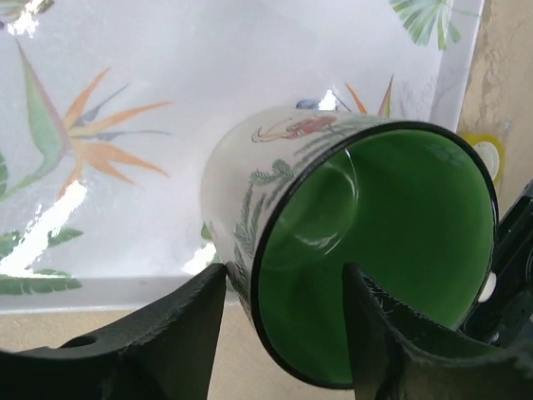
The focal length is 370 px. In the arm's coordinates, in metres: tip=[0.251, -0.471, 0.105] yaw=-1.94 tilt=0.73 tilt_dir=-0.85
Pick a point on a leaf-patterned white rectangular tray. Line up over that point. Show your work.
Leaf-patterned white rectangular tray: at (125, 74)
Where the gripper would land: (237, 224)
Gap right in the picture: about -0.055 m
Gap up in the picture: about 0.082 m
Picture right, in the arm's axes = (cos(yaw), sin(yaw)) = (cos(-1.94), sin(-1.94)) = (-0.361, -0.933)
Picture up, in the arm's axes = (-sin(yaw), cos(yaw)) = (0.933, -0.361)
Move = gap right * picture right + gap up * picture up = -0.055 * (-0.361, -0.933) + 0.082 * (0.933, -0.361) = (0.096, 0.022) m
Target = tip + move = (0.251, -0.471) + (0.096, 0.022) = (0.347, -0.449) m
Length of the move = sqrt(0.096^2 + 0.022^2) = 0.098 m
Lined up already (within 0.02 m)? 0.098 >= 0.02, so no
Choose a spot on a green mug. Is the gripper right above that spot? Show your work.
Green mug: at (395, 181)
Where the gripper would land: (237, 224)
Gap right in the picture: about 0.061 m
Gap up in the picture: about 0.031 m
Picture right, in the arm's axes = (cos(yaw), sin(yaw)) = (cos(-1.94), sin(-1.94)) = (-0.361, -0.933)
Picture up, in the arm's axes = (-sin(yaw), cos(yaw)) = (0.933, -0.361)
Move = gap right * picture right + gap up * picture up = 0.061 * (-0.361, -0.933) + 0.031 * (0.933, -0.361) = (0.007, -0.068) m
Target = tip + move = (0.251, -0.471) + (0.007, -0.068) = (0.258, -0.539) m
Length of the move = sqrt(0.007^2 + (-0.068)^2) = 0.068 m
Lined up (within 0.02 m)? 0.068 >= 0.02, so no
